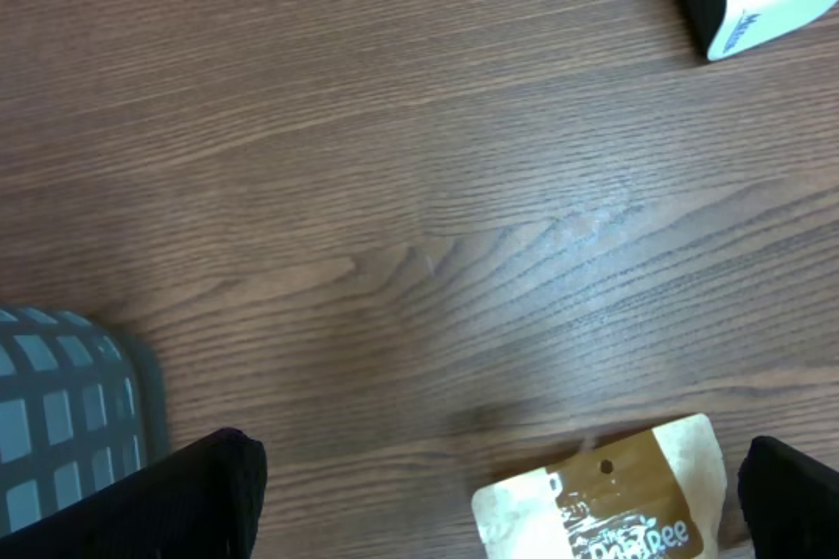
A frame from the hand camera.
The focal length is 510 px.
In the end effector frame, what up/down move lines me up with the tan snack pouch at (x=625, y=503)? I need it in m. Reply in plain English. About 0.155 m down.
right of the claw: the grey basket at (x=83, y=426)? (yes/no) No.
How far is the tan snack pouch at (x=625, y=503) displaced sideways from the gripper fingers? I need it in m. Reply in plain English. My estimate is 0.069 m right.
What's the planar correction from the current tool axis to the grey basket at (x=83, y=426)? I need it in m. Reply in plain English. Shift 0.192 m left and 0.091 m down.
